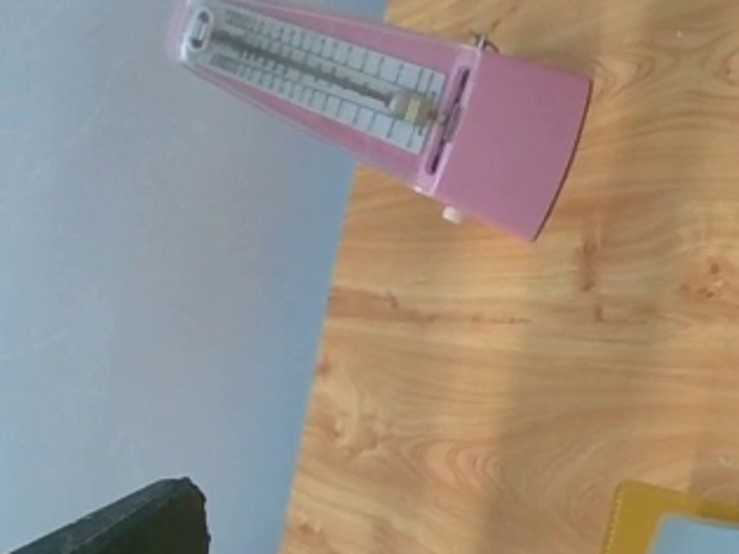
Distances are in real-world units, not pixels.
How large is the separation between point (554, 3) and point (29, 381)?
17.90 inches

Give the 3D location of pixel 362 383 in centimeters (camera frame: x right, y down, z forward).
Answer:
(-0.3, 7.5, 70.9)

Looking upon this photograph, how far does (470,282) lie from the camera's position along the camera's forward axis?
61.0 centimetres

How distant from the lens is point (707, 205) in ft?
1.429

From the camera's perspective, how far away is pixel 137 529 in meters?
0.130

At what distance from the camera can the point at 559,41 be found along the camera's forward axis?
0.580 metres

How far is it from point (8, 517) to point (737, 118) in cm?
58.6

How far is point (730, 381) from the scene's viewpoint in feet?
1.306

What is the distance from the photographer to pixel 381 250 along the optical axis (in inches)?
28.76

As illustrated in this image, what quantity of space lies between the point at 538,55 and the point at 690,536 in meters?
0.347

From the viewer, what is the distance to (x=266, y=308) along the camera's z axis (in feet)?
2.720

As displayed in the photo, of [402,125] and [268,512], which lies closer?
[402,125]

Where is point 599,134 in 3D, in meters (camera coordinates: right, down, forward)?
(0.121, -0.074, 0.523)

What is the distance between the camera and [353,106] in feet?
1.721

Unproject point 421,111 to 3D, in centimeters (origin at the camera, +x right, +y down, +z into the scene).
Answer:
(2.9, -8.4, 52.9)

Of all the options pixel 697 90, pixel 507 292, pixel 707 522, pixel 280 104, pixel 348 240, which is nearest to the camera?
pixel 707 522

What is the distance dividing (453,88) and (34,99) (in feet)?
1.200

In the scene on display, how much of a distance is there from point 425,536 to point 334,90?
258 millimetres

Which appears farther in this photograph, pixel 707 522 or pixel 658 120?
pixel 658 120

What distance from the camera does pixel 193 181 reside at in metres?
0.810

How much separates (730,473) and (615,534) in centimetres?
6.1

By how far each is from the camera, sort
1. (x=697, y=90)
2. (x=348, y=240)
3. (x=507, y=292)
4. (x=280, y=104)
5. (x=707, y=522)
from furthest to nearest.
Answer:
1. (x=348, y=240)
2. (x=507, y=292)
3. (x=280, y=104)
4. (x=697, y=90)
5. (x=707, y=522)

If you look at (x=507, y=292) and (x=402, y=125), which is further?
(x=507, y=292)
